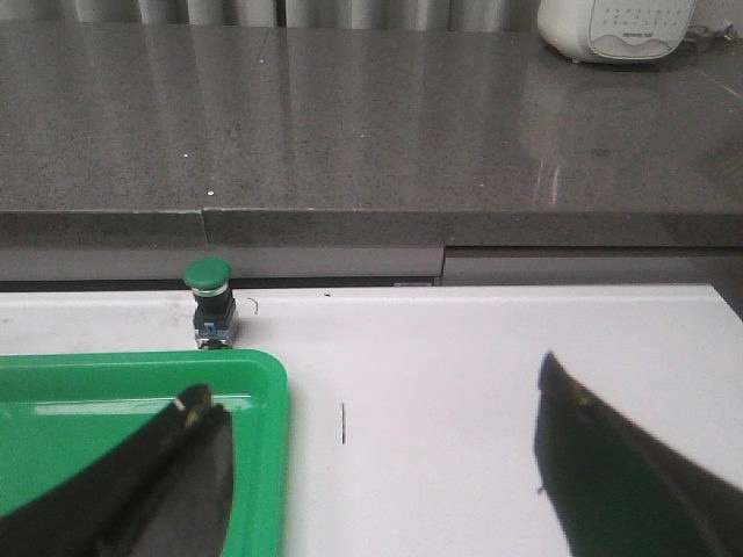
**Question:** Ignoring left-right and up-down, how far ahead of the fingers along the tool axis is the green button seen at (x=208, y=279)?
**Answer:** Looks like 334 mm.

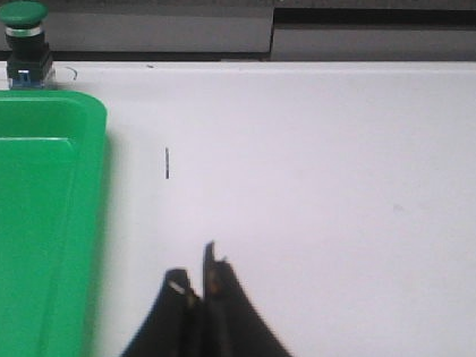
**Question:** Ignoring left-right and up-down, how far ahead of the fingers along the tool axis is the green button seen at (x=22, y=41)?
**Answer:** Looks like 336 mm.

